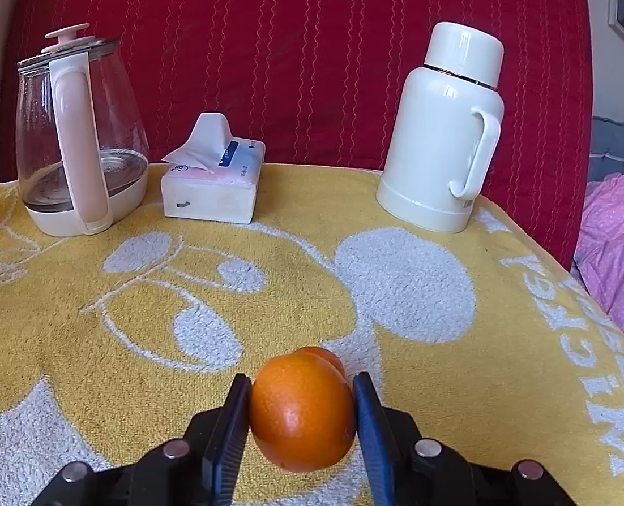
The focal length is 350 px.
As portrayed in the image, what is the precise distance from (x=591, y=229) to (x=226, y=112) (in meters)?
1.294

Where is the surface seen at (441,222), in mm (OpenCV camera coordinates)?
(151, -38, 386)

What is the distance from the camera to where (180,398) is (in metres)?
0.172

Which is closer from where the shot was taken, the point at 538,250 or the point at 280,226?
the point at 280,226

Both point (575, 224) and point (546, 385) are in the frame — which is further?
point (575, 224)

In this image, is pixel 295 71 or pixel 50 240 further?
pixel 295 71

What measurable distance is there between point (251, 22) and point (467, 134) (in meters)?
0.562

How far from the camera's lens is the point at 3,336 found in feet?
0.552

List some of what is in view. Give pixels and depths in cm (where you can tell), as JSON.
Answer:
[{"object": "glass kettle", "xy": [78, 147]}, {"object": "white thermos", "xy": [447, 130], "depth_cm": 33.0}, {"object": "tissue box", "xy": [211, 181], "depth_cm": 31.0}, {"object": "yellow towel", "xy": [78, 373], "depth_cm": 16.8}]

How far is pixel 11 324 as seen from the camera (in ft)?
0.583

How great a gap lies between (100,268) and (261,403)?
0.712 feet

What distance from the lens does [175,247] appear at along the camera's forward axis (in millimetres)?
285

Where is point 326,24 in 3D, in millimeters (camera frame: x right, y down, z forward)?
(36, -516, 659)

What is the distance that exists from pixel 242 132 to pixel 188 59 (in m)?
0.209

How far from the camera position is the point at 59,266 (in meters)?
0.241

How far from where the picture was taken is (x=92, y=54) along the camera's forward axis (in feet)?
0.736

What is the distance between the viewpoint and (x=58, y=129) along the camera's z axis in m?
0.192

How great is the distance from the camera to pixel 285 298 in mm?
247
